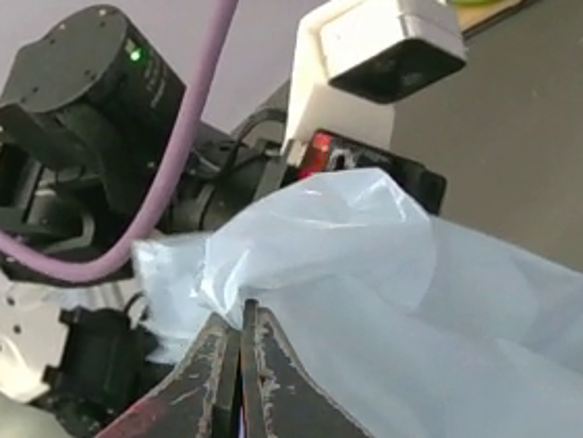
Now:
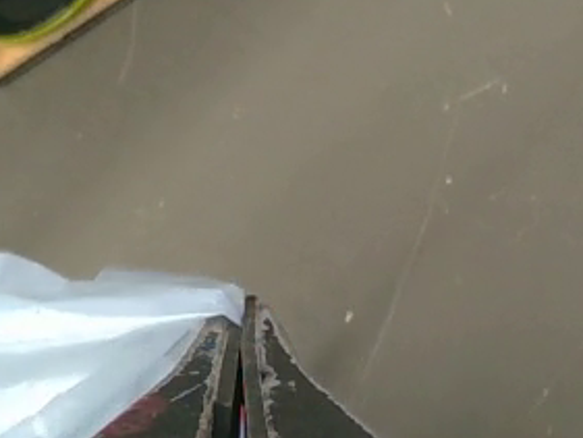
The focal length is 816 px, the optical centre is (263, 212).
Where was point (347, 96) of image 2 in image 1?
out of view
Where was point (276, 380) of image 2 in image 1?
on the gripper
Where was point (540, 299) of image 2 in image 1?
out of view
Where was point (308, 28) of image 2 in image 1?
out of view
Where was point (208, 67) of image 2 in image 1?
out of view
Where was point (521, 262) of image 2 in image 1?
out of view
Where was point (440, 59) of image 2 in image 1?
out of view
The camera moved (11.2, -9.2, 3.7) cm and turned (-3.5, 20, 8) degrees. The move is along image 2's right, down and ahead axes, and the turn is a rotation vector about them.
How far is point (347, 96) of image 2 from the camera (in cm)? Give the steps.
In image 1: out of view, so can't triangulate
Depth by eye ≈ 57.0 cm
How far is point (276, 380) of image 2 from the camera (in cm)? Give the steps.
In image 1: it moves with the camera, so can't triangulate
Depth by eye ≈ 10.4 cm
